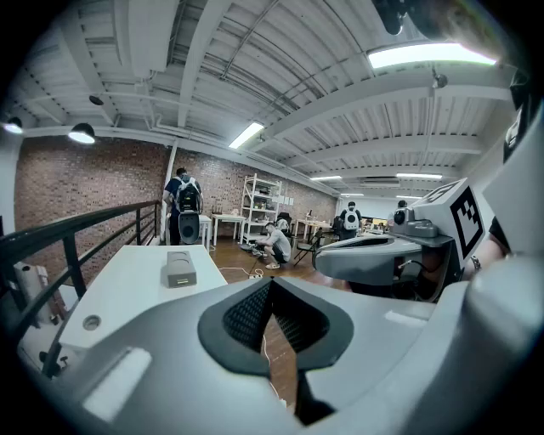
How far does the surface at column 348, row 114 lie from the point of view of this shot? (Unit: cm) 165.9 centimetres.
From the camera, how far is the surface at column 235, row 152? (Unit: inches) 130.9 inches.
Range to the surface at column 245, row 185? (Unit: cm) 358.9 centimetres.
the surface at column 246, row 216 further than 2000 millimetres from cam Yes.
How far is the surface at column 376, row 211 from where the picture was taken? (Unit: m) 4.173 metres.
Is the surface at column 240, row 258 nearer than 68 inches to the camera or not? No.
